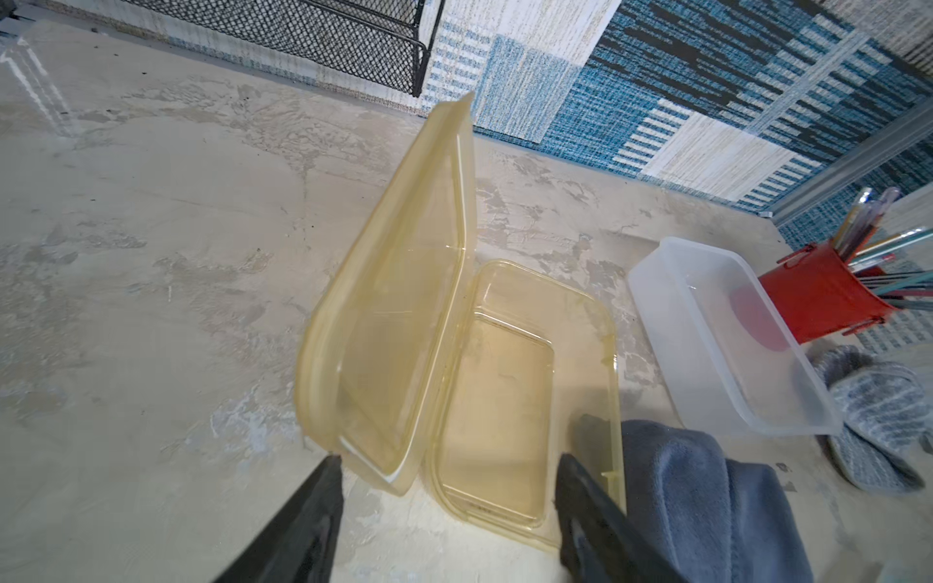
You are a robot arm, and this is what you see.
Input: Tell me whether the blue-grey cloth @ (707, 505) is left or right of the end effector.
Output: Right
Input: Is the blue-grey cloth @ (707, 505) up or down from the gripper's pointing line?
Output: Down
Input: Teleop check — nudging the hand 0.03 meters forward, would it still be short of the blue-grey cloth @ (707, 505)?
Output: Yes
